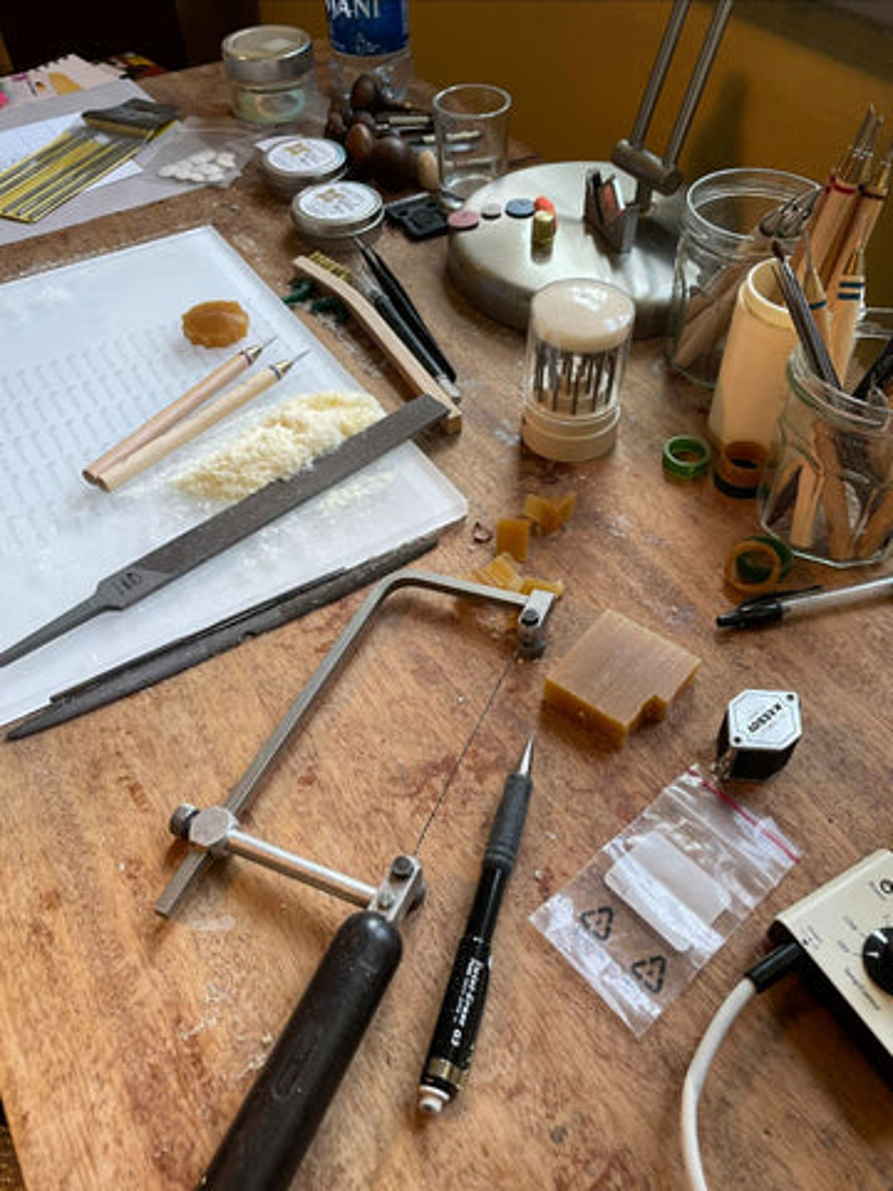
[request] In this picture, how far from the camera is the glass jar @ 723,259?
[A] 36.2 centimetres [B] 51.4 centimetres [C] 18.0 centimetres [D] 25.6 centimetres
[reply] [B] 51.4 centimetres
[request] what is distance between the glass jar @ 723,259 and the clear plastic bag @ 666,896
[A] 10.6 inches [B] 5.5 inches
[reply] [A] 10.6 inches
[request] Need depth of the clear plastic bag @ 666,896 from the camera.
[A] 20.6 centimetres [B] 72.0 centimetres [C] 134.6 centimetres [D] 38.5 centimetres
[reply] [D] 38.5 centimetres
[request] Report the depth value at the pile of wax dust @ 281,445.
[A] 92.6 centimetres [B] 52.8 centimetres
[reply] [B] 52.8 centimetres
